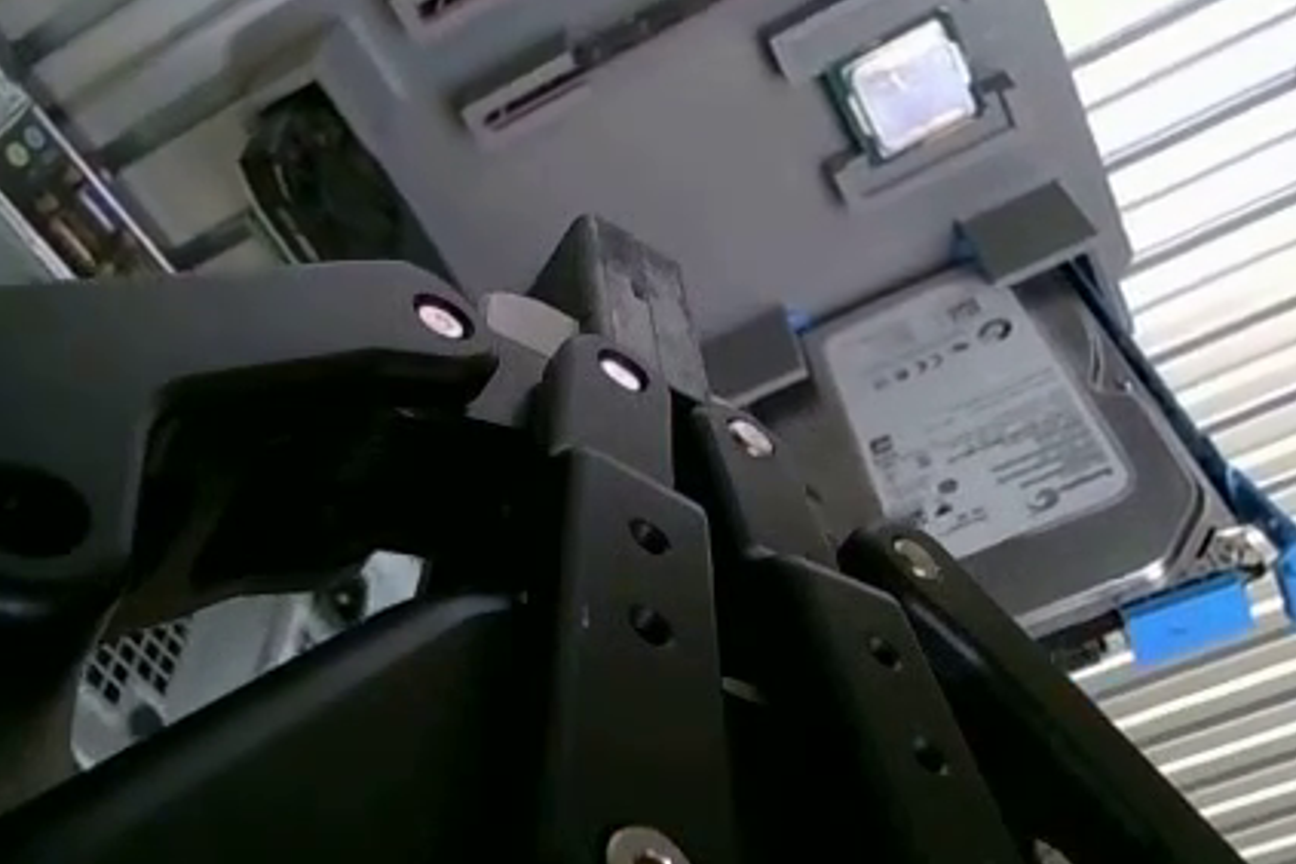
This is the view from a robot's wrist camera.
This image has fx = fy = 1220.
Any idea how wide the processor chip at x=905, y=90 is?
3.5 cm
